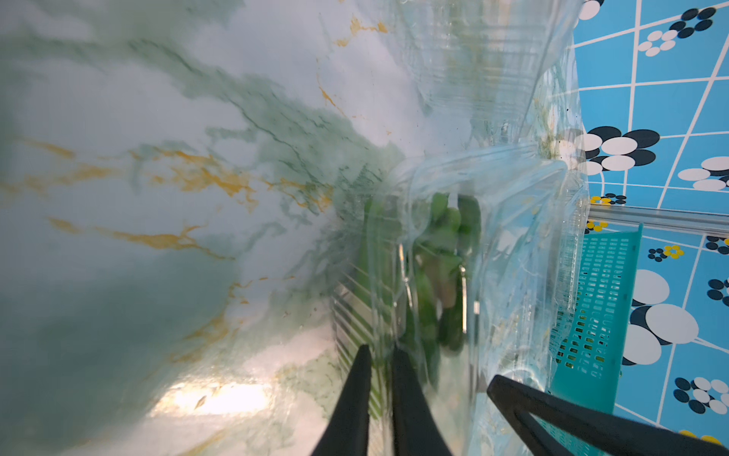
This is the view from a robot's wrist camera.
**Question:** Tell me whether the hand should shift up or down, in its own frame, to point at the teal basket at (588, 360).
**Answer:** Down

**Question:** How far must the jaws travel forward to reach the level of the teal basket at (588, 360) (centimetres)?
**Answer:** 14.2 cm

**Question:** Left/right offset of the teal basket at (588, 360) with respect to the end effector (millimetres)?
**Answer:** Right 262 mm

